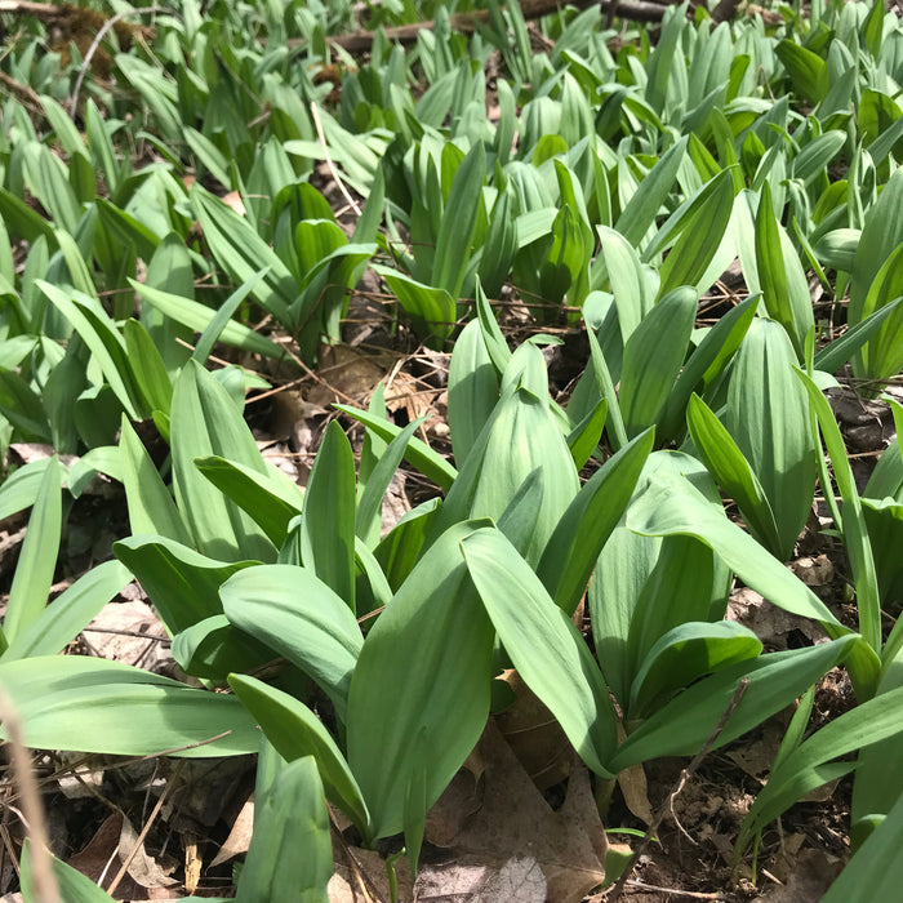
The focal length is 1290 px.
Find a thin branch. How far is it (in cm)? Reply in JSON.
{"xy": [330, 160], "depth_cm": 122.9}
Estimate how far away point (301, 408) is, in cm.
102.0
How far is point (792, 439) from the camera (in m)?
0.726
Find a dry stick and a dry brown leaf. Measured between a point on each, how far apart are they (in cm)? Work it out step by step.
Dry stick: pixel (143, 831), depth ≈ 65.7 cm
Dry brown leaf: pixel (534, 735), depth ≈ 67.6 cm
Offset across the image ≈ 20.5 cm
Depth offset = 67.6 - 65.7 = 1.9 cm
Straight-line distance = √(offset across the image² + depth offset²) = √(20.5² + 1.9²) = 20.6 cm
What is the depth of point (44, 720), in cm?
61.7
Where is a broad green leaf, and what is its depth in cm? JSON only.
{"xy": [419, 686], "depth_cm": 59.8}
